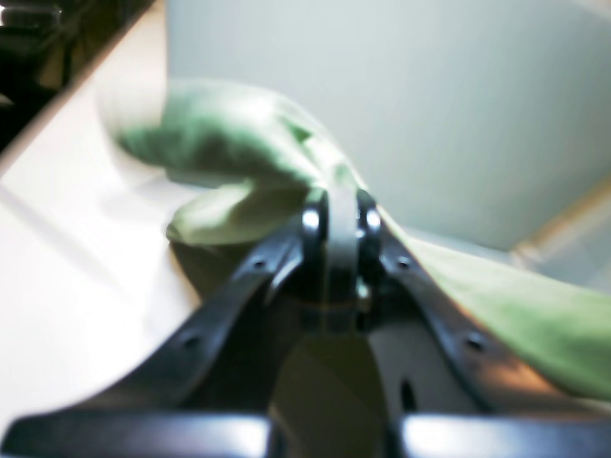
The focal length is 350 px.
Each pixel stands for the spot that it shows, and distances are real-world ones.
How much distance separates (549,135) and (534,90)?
0.279 feet

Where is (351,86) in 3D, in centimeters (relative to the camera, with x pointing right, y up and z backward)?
(6.2, 18.8, -45.7)

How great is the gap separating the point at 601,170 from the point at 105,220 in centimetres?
78.5

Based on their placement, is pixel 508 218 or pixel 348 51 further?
pixel 508 218

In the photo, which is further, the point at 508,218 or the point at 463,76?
the point at 508,218

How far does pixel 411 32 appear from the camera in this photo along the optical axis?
41.3 centimetres

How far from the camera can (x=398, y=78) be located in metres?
0.450

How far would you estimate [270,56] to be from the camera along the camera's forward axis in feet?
1.427

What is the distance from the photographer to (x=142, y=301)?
458 millimetres

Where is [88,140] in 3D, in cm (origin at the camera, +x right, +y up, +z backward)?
(-36.3, 14.8, -61.2)

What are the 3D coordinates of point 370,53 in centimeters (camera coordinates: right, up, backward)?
(8.3, 22.0, -43.0)

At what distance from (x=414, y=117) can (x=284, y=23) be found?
213 millimetres

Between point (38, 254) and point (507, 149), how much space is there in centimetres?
67.6

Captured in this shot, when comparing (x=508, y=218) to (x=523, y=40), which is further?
(x=508, y=218)

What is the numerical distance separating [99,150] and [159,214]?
0.171m

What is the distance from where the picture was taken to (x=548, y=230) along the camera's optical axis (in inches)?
24.68

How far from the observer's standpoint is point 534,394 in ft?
0.165

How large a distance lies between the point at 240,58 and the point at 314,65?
91 mm

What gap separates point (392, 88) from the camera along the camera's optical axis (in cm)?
45.7

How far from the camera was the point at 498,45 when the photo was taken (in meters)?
0.419

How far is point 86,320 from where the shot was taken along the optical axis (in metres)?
0.427
